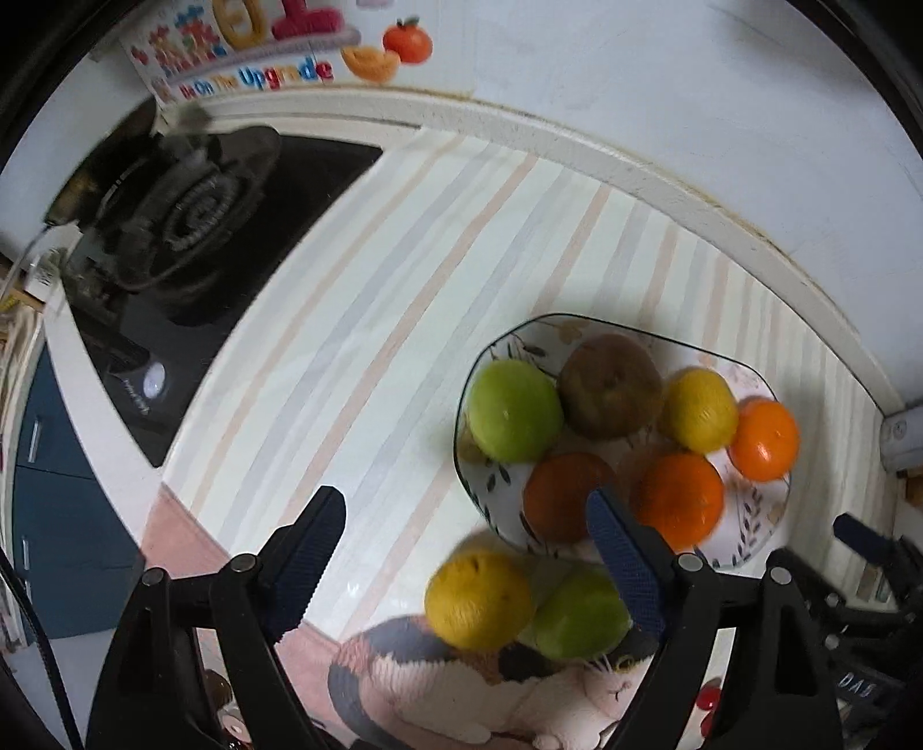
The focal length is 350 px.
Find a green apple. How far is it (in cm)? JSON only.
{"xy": [514, 404], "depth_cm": 17.9}
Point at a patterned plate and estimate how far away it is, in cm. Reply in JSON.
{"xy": [546, 340], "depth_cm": 23.3}
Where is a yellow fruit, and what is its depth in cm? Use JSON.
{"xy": [479, 600], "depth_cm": 15.7}
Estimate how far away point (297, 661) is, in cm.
19.3
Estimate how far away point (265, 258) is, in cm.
28.0
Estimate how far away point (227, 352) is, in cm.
26.0
